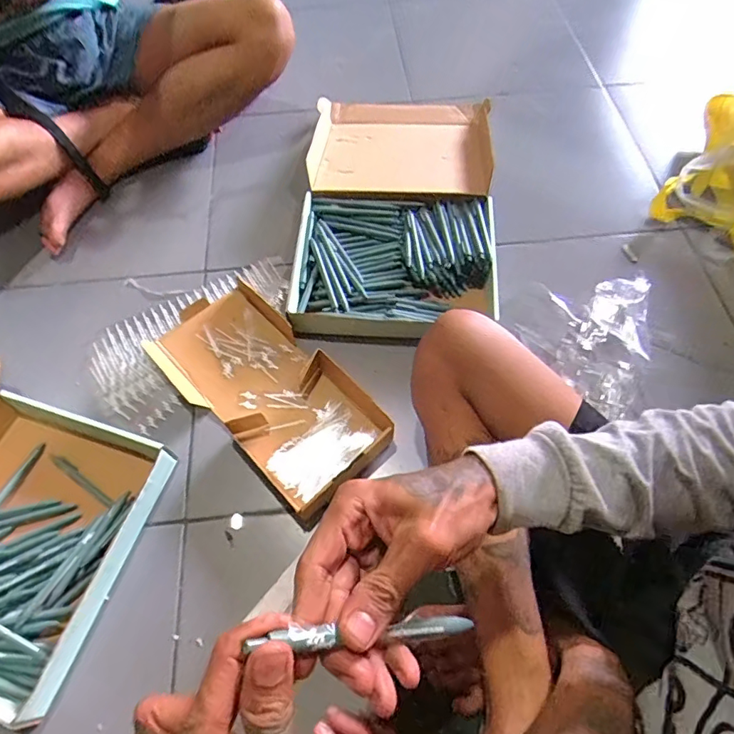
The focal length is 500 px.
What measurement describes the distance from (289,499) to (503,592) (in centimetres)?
27.2

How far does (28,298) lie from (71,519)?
36.0 centimetres

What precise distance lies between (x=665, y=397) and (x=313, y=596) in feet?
1.99

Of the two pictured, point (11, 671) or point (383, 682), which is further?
point (11, 671)

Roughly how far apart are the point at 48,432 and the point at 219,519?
0.27m

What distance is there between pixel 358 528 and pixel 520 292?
1.802ft

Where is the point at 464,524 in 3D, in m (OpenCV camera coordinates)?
(0.054, 0.087, 0.276)

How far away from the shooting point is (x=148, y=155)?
0.89 metres

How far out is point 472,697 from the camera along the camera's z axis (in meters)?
0.50

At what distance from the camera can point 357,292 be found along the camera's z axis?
751 millimetres

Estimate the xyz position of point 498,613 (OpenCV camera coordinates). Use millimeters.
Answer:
(124, 233, 470)

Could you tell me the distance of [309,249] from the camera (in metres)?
0.77

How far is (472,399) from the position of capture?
21.70 inches

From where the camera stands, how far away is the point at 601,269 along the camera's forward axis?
2.700 ft

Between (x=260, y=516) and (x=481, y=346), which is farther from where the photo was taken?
(x=260, y=516)

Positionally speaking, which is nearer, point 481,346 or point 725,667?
point 725,667

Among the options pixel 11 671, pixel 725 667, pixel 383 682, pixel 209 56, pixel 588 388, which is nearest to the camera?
pixel 383 682

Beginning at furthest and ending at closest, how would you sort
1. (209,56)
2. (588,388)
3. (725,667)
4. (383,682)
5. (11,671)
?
(209,56) → (588,388) → (11,671) → (725,667) → (383,682)

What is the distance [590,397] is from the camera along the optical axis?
673mm

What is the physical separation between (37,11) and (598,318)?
97.1 cm

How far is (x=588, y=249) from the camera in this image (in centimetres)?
81.4

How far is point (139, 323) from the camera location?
761 millimetres

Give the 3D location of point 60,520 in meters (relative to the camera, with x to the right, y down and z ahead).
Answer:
(-0.379, 0.190, 0.617)
